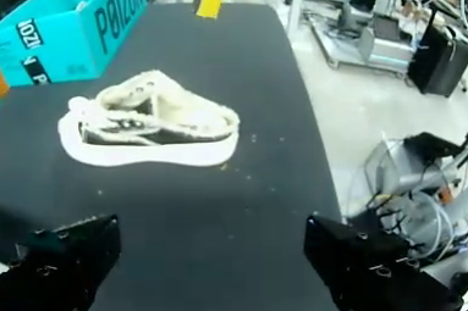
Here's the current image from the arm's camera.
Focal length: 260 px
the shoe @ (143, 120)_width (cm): 12.1
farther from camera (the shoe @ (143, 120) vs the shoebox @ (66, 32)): shoebox
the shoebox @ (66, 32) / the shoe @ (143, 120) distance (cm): 27.8
